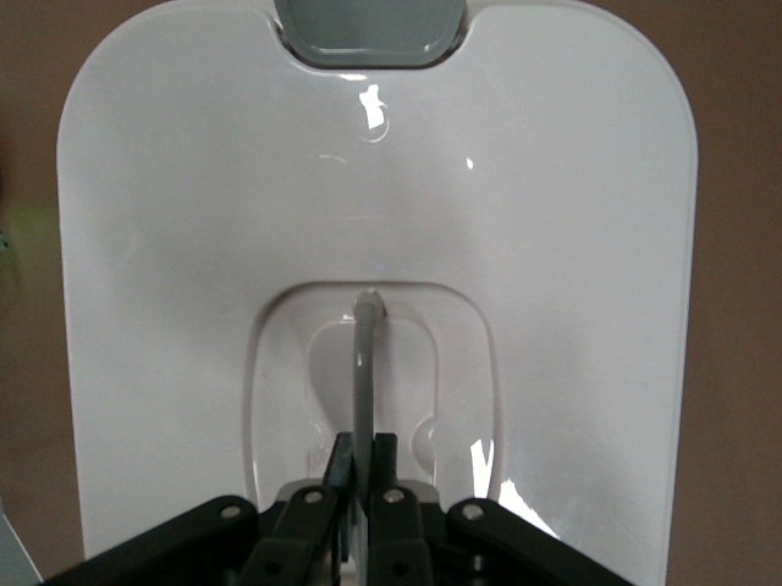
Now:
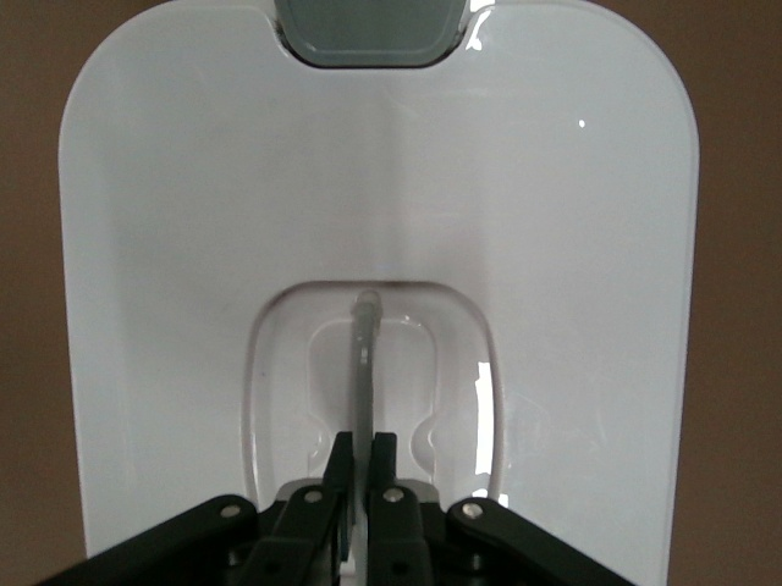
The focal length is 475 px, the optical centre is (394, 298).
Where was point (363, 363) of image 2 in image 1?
moved
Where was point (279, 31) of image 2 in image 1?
moved
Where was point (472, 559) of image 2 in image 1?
on the gripper
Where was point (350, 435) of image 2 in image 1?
on the gripper
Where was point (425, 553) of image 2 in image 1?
on the gripper
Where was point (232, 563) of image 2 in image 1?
on the gripper
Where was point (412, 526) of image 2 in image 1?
on the gripper
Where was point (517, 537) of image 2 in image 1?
on the gripper
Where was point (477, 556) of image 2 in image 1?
on the gripper
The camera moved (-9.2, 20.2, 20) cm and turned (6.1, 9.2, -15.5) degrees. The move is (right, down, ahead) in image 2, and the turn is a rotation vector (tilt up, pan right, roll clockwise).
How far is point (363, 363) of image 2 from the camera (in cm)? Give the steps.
Match in image 1: it moved, so can't triangulate
Estimated depth ≈ 17.9 cm
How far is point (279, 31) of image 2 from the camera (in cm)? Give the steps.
Match in image 1: it moved, so can't triangulate
Estimated depth ≈ 16.6 cm
